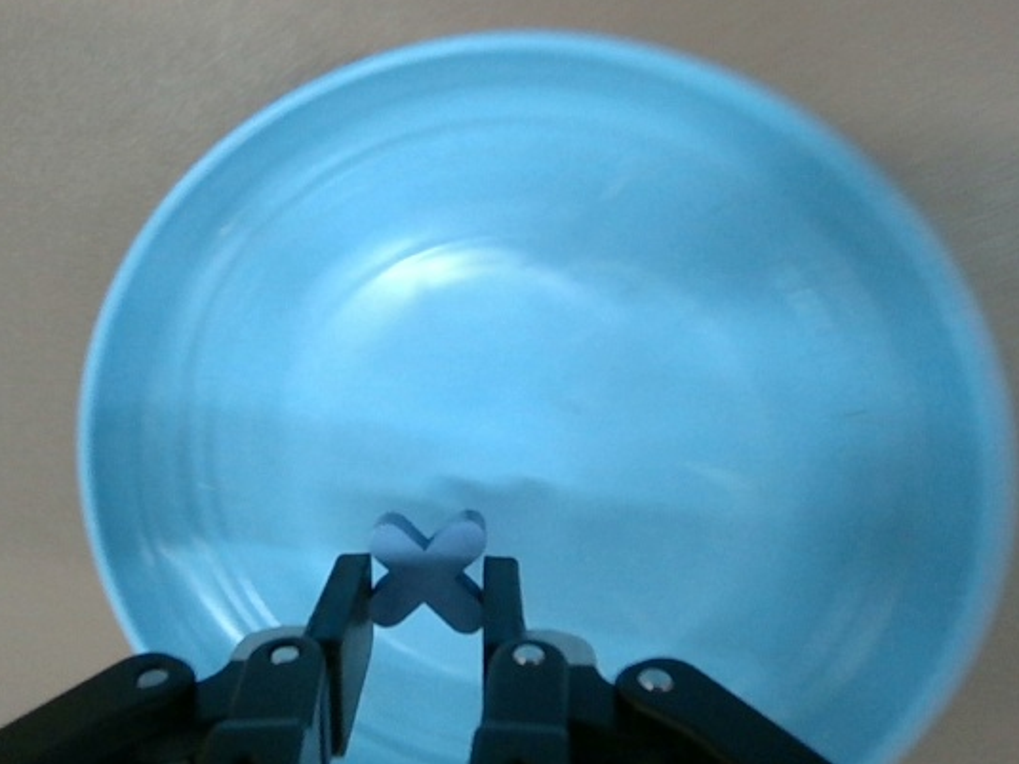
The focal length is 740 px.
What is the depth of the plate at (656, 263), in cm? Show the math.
Physical size ≈ 20.9 cm
Edge pixels: (104, 309), (1014, 455)
Size in the image = sqrt((1014 - 104)^2 + (455 - 309)^2) = 922 px
Distance = focal length * physical size / size in the image = 740 * 20.9 / 922 = 16.8 cm
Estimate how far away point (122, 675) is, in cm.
10.9
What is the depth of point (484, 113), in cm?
15.4
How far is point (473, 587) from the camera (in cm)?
16.0
